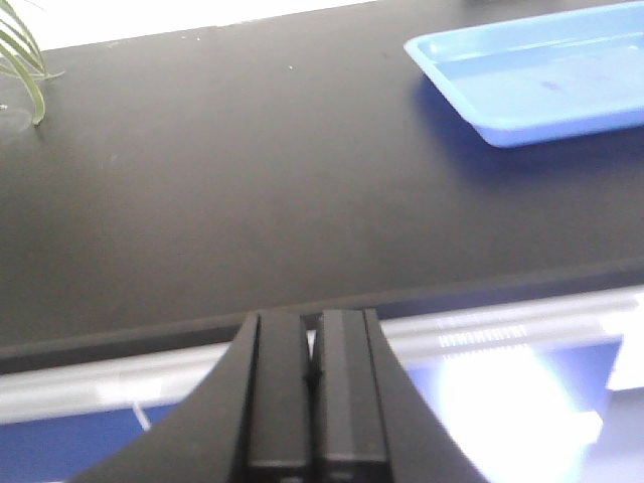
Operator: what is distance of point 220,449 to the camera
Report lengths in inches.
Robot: ~2.6 in
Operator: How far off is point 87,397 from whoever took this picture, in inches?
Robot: ~15.0 in
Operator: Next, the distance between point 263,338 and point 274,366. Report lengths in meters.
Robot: ~0.010 m
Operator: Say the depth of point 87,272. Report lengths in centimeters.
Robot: ~35.8 cm
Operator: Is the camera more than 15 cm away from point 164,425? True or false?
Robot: False
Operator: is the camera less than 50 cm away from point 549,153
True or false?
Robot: True
